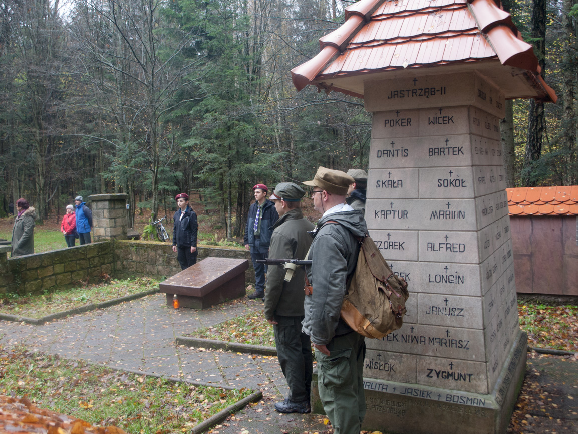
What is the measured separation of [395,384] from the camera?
3.47m

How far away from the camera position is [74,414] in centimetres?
414

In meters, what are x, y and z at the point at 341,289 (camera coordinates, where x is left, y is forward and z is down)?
(-0.31, 2.71, 0.43)

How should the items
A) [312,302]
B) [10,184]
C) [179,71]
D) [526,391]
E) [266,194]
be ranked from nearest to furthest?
[312,302]
[526,391]
[266,194]
[179,71]
[10,184]

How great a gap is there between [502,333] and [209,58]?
15679mm

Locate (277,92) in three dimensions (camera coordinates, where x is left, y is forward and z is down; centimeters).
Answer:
(61, 2341, -640)

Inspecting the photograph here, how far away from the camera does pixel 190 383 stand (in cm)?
475

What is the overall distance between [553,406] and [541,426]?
1.41 ft

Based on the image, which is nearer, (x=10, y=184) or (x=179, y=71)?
(x=179, y=71)

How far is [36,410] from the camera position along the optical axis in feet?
4.92

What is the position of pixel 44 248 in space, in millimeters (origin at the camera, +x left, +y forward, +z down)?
(9408, 17469, 1226)

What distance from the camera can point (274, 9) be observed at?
20.9 meters

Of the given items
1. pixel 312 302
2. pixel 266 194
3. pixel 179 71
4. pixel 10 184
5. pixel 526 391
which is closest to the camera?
pixel 312 302

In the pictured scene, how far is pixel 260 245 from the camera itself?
8219 millimetres

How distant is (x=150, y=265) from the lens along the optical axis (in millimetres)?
10672

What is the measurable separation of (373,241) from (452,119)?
1.08 m

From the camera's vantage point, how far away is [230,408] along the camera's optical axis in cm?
390

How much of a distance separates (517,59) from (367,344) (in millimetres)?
2266

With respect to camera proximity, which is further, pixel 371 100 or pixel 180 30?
pixel 180 30

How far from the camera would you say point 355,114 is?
13.8m

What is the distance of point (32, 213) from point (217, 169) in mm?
8669

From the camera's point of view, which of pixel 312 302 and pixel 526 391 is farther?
pixel 526 391

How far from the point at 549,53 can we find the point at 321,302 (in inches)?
650
